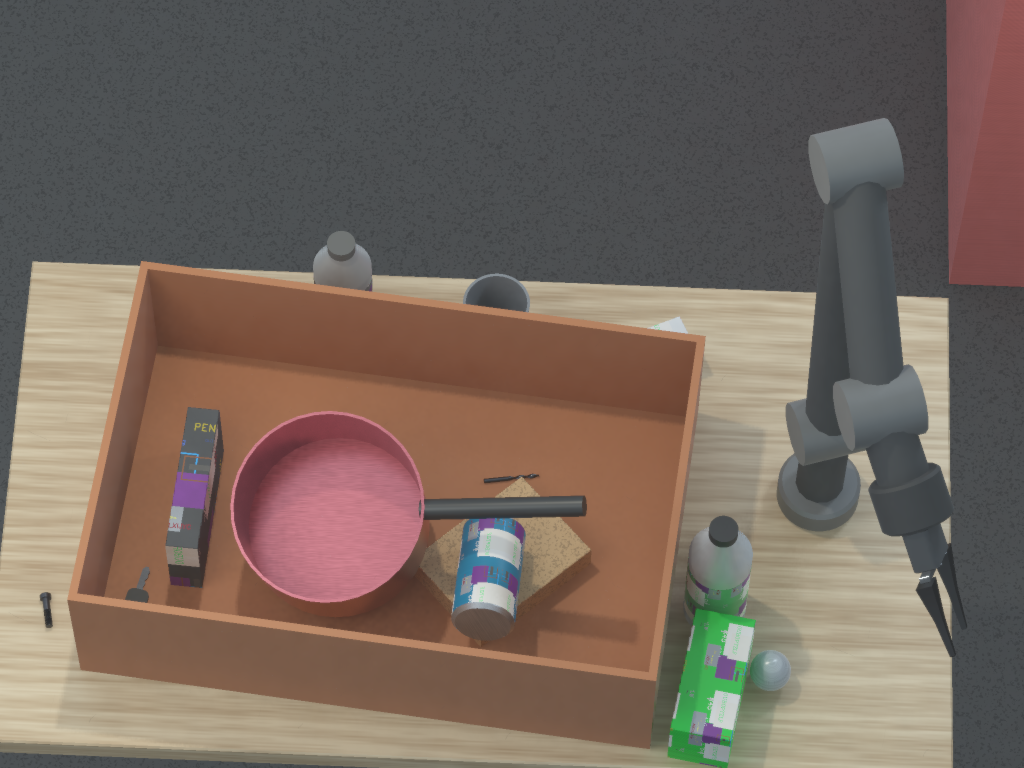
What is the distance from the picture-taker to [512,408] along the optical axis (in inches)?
180.59

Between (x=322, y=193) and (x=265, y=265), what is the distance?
0.133 m

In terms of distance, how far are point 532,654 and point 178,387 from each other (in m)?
0.496

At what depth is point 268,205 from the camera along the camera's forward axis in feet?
18.598

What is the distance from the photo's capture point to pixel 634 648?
445.2 centimetres

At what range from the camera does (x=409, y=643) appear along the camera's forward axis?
4269 millimetres

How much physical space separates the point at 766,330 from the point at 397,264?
1082mm

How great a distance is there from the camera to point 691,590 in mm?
4402

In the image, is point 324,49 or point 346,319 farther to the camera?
point 324,49

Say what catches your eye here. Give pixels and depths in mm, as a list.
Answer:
- box (194, 497): 4426 mm
- pot (347, 513): 4471 mm

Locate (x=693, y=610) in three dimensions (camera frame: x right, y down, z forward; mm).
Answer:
(189, 236, 4433)

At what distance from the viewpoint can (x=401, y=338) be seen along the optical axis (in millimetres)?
4524

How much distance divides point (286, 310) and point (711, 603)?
1.811ft

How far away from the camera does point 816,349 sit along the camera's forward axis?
425.2 cm

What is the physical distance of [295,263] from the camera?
18.459 feet

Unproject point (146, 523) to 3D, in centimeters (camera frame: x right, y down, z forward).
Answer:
(-38.9, 14.8, 451.7)

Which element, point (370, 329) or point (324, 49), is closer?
point (370, 329)

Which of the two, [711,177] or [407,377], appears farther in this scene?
[711,177]
